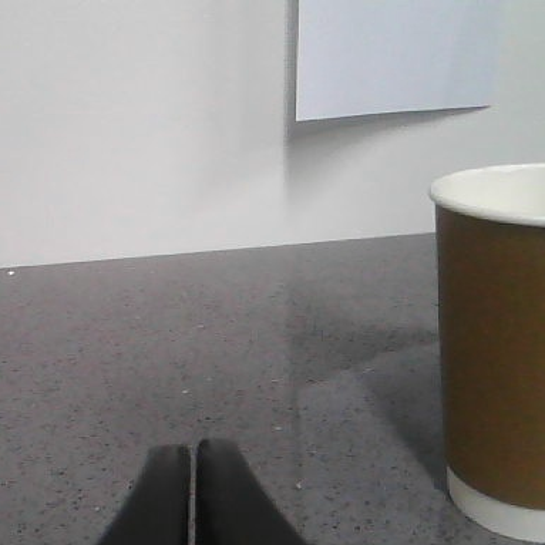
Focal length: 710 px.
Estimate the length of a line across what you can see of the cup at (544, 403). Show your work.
Actual size ≈ 15.1 cm
Endpoints: (544, 164), (544, 542)
Apparent size = 542 − 164 = 378 px
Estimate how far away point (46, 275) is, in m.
0.601
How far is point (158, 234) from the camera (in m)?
0.651
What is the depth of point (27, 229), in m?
0.640
